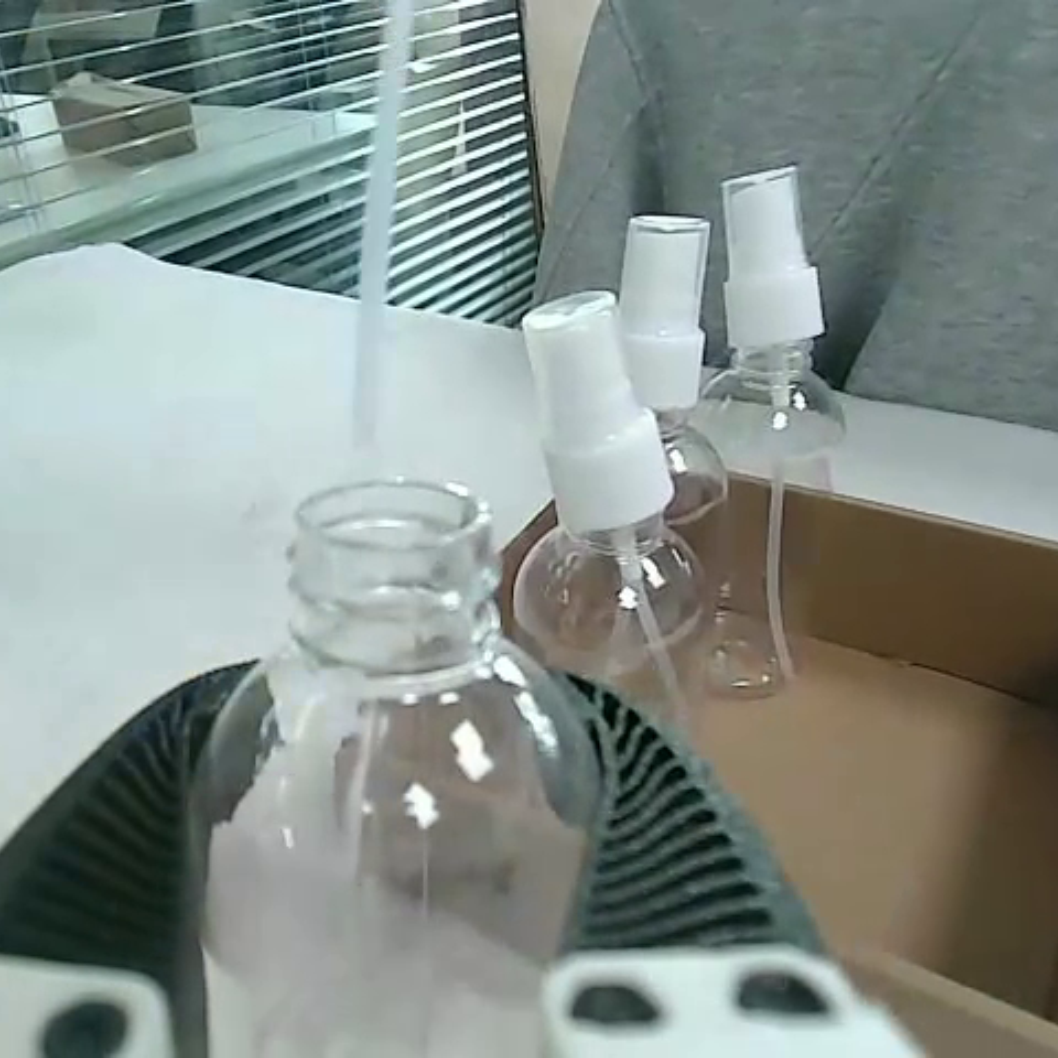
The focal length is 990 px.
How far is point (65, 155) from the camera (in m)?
0.844
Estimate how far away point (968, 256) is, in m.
0.395
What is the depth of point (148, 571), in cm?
38.4
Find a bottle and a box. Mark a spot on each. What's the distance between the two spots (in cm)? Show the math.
Bottle: pixel (393, 792), depth ≈ 9.9 cm
Box: pixel (124, 122), depth ≈ 89.2 cm
Offset in the image plane ≈ 47.0 cm
Depth offset = 89.2 - 9.9 = 79.3 cm
Straight-line distance = √(offset in the image plane² + depth offset²) = √(47.0² + 79.3²) = 92.2 cm
